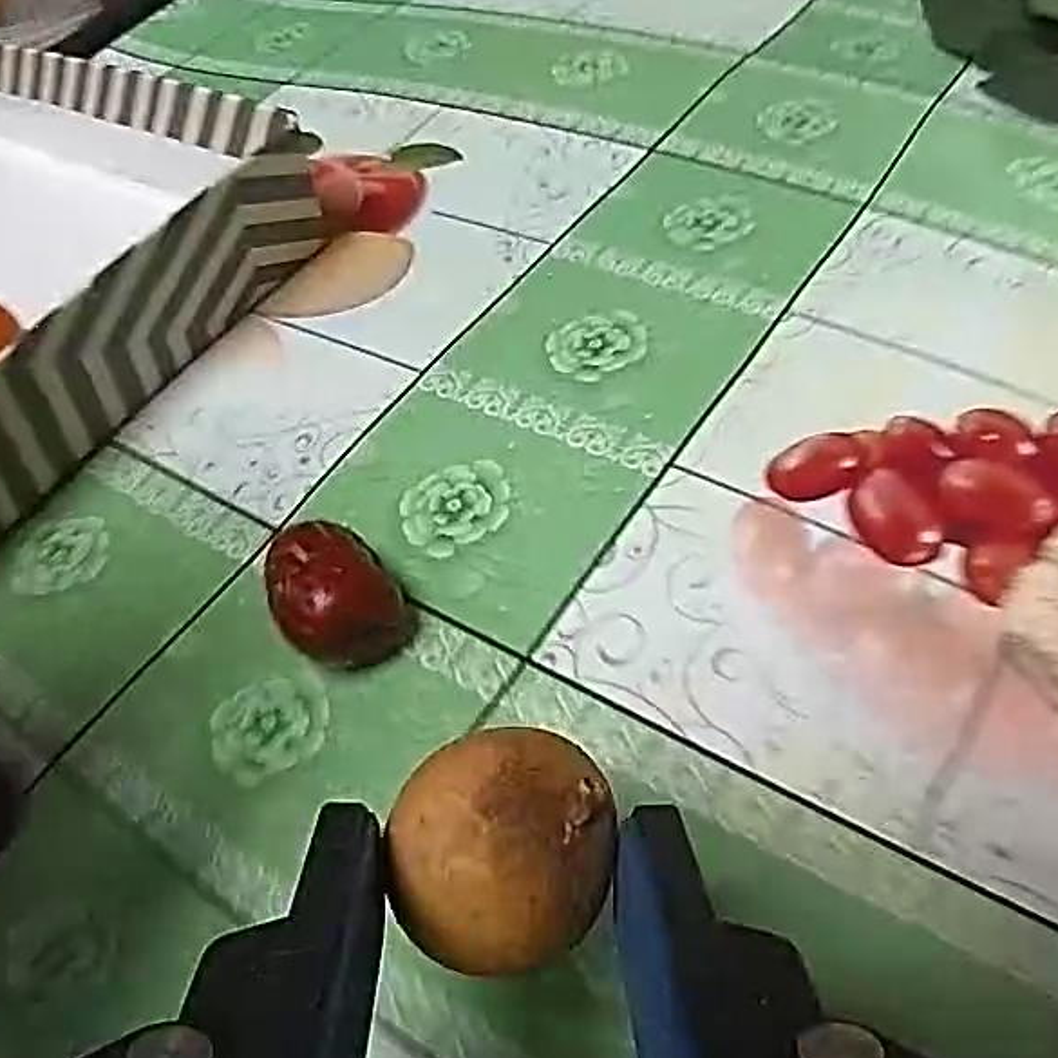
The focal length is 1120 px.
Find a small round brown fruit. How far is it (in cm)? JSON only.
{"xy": [501, 854], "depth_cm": 10.8}
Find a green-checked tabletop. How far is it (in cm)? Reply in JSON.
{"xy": [832, 290], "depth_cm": 22.6}
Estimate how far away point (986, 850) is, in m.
0.146
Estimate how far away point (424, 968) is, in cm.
15.3
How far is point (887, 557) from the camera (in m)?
0.181
